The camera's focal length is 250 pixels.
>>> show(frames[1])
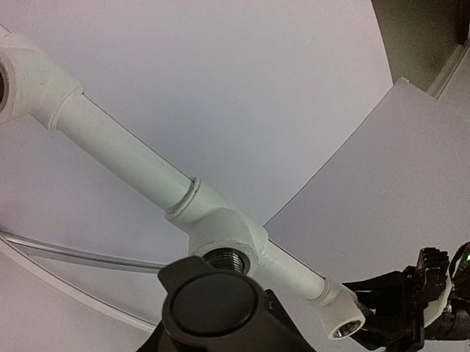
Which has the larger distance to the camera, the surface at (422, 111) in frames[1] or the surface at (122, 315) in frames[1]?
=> the surface at (422, 111) in frames[1]
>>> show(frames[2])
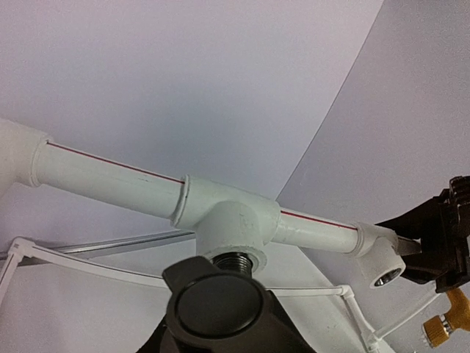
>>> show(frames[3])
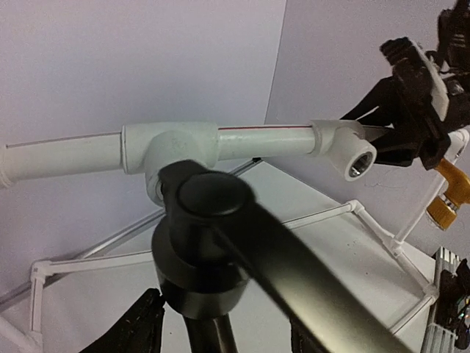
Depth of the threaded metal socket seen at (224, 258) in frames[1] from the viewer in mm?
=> 113 mm
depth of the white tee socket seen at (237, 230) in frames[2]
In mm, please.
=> 128 mm
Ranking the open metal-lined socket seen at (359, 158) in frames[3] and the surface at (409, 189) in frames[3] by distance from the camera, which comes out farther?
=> the surface at (409, 189) in frames[3]
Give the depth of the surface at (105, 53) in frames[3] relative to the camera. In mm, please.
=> 365 mm
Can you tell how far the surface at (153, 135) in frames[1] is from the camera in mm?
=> 427 mm
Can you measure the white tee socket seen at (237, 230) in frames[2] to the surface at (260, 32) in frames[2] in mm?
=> 448 mm
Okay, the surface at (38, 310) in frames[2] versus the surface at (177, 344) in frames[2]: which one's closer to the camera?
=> the surface at (177, 344) in frames[2]
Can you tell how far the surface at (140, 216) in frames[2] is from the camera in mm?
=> 565 mm
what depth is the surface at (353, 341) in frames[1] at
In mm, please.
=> 533 mm
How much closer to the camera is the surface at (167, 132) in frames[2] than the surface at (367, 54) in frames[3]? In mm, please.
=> 87 mm
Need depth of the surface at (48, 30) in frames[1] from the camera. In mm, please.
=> 234 mm
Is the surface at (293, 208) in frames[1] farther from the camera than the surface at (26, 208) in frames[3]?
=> yes
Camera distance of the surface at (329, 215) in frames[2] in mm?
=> 760 mm
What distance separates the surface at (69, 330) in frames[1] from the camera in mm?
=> 311 mm
